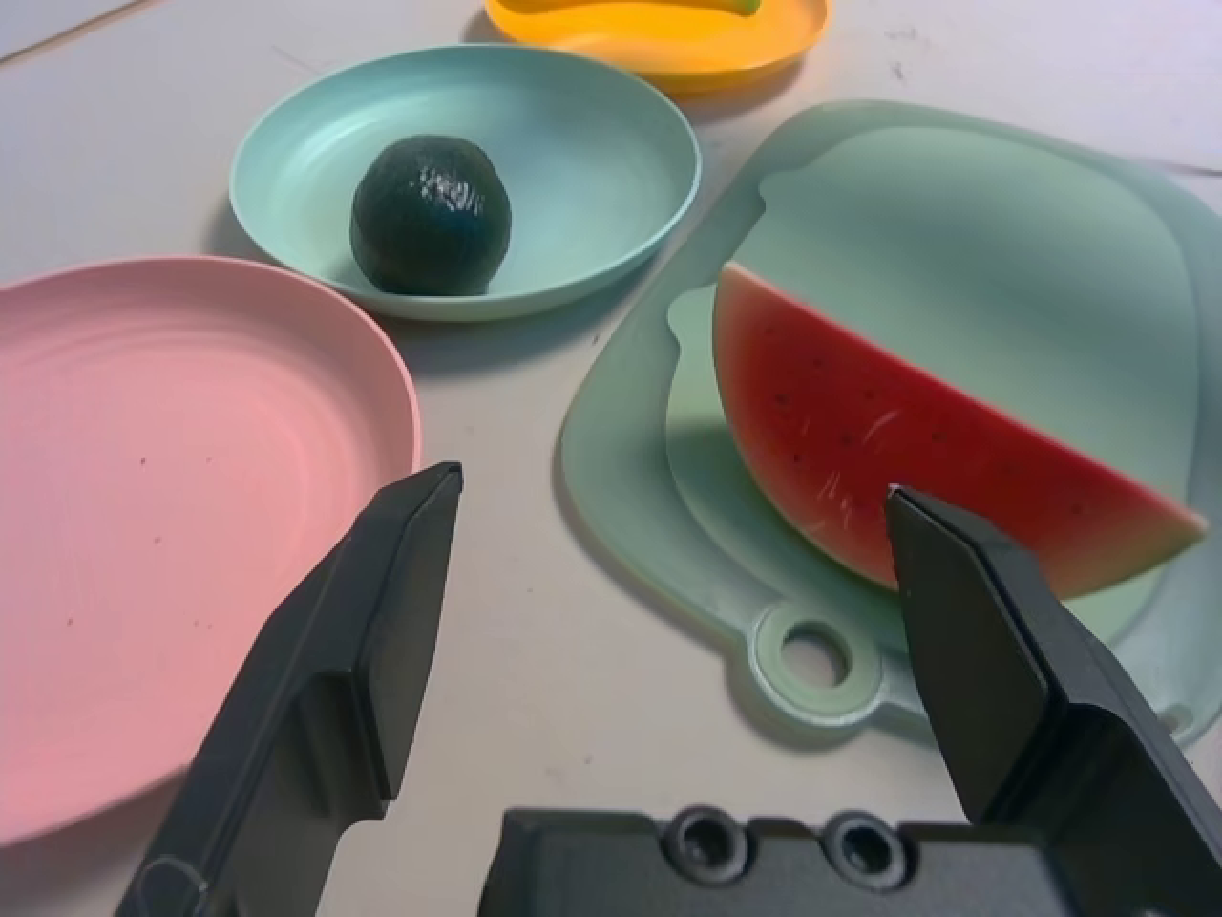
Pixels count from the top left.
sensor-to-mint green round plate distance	0.353 m
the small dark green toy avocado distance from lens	0.258 m
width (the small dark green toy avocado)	0.056 m
